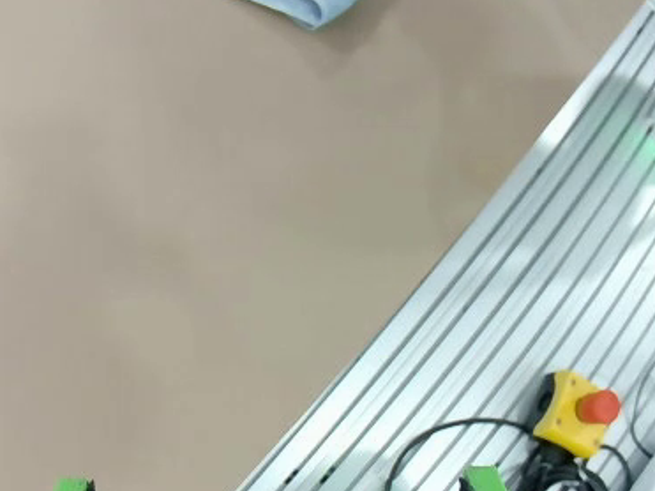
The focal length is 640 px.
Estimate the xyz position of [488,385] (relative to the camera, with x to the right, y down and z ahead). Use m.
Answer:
(0.187, 0.159, 0.715)

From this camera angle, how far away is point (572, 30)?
0.649 metres

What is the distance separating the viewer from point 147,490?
51.8 cm

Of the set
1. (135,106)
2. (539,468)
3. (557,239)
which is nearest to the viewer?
(135,106)

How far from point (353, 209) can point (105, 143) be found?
9.29 inches

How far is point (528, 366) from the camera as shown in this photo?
72.6 centimetres

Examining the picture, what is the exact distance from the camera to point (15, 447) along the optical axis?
507mm

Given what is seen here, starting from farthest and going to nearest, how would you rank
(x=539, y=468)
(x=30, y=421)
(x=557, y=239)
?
(x=557, y=239) > (x=539, y=468) > (x=30, y=421)

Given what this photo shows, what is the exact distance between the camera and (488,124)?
614mm

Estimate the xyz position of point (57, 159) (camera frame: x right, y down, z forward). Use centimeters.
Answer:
(-24.7, -8.3, 55.4)

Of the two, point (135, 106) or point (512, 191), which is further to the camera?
point (512, 191)

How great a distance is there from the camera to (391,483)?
0.676 m

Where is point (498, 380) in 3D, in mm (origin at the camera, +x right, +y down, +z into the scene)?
(201, 153, 718)

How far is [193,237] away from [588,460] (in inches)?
19.67

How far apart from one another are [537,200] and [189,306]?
0.446m

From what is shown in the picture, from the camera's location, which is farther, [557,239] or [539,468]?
[557,239]

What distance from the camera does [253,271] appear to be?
56.2 centimetres

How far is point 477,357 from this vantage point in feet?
2.356

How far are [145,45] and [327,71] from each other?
17.6 centimetres

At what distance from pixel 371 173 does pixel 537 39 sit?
9.69 inches

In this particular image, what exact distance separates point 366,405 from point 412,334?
0.309ft

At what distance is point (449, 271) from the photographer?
729mm

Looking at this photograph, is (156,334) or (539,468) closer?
(156,334)
